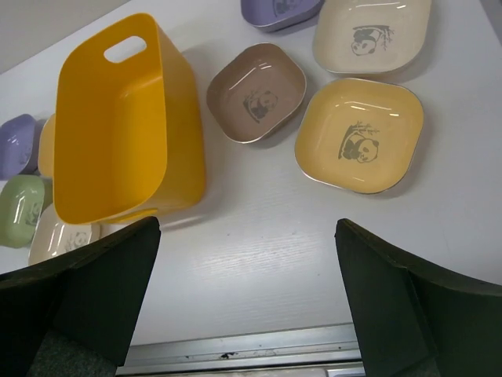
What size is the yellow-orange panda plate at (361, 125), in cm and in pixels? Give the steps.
Actual span ≈ 14.5 cm
Edge pixels: (305, 117), (414, 150)
Apparent span = √((414 - 305)² + (150 - 117)²) = 114 px
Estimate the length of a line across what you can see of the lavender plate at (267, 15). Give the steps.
Actual span ≈ 11.5 cm
Edge pixels: (242, 16), (313, 16)
Apparent span = 313 - 242 = 71 px
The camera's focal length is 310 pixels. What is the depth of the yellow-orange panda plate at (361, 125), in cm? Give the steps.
Depth = focal length × actual span / apparent span = 310 × 14.5 / 114 = 39.4 cm
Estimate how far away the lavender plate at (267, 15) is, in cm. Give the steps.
Depth = focal length × actual span / apparent span = 310 × 11.5 / 71 = 50.2 cm
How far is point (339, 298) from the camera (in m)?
0.38
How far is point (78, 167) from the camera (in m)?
0.50
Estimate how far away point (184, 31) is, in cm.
58.6
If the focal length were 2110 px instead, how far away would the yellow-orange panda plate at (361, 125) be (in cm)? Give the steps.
Depth = focal length × actual span / apparent span = 2110 × 14.5 / 114 = 268.4 cm
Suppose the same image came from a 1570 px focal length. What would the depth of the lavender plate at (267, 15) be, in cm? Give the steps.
Depth = focal length × actual span / apparent span = 1570 × 11.5 / 71 = 254.3 cm
